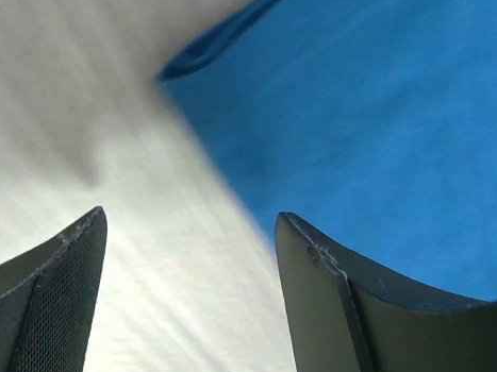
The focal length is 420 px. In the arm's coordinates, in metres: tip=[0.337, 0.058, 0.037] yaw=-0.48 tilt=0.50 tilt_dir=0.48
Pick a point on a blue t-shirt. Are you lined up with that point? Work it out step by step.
Blue t-shirt: at (394, 102)
Spot straight below the gripper: (176, 186)
Error right in the picture ≈ 0.098 m
Error up in the picture ≈ 0.027 m
Picture right, in the arm's axes = (cos(yaw), sin(yaw)) = (cos(-0.48), sin(-0.48)) = (0.887, -0.462)
Picture up, in the arm's axes = (-sin(yaw), cos(yaw)) = (0.462, 0.887)
Move = error right × picture right + error up × picture up = 0.098 × (0.887, -0.462) + 0.027 × (0.462, 0.887) = (0.099, -0.021) m
New position = tip + move = (0.337, 0.058) + (0.099, -0.021) = (0.436, 0.037) m
Length of the move = √(0.099² + (-0.021)²) = 0.101 m
Lined up (within 0.02 m)? 0.101 ≥ 0.02, so no
